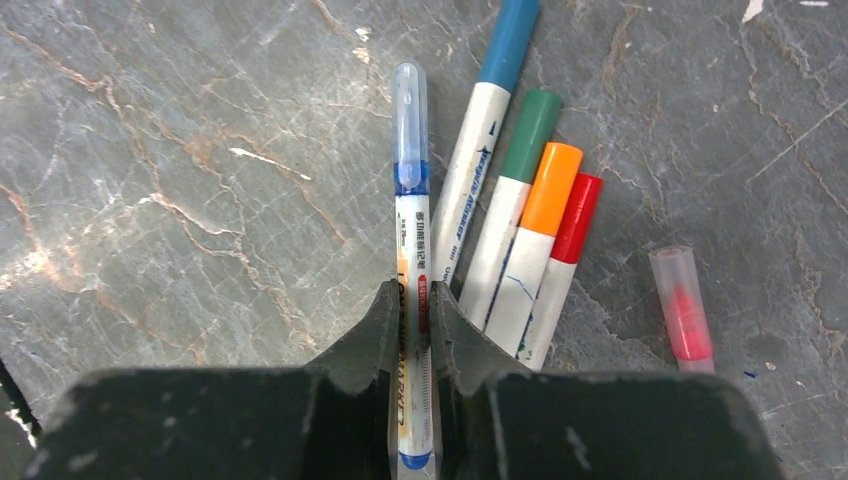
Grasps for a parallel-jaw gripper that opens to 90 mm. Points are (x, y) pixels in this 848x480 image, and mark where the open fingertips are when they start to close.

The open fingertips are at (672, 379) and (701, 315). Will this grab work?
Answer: No

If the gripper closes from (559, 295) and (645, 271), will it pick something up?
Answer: No

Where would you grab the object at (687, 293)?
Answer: [[626, 315], [727, 291]]

